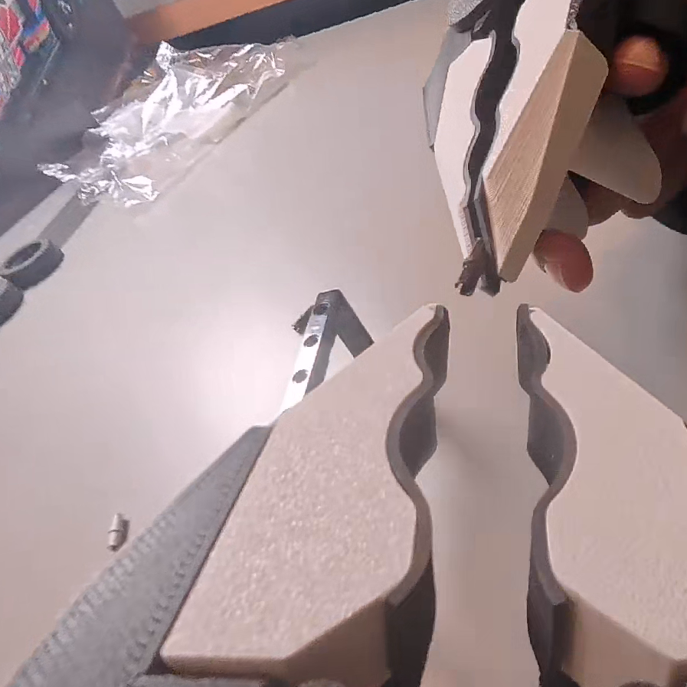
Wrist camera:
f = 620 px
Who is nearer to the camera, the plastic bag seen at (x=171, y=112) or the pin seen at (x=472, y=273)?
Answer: pin
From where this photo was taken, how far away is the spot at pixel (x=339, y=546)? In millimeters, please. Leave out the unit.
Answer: 77
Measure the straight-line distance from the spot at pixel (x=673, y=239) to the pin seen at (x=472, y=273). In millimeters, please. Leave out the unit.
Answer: 151
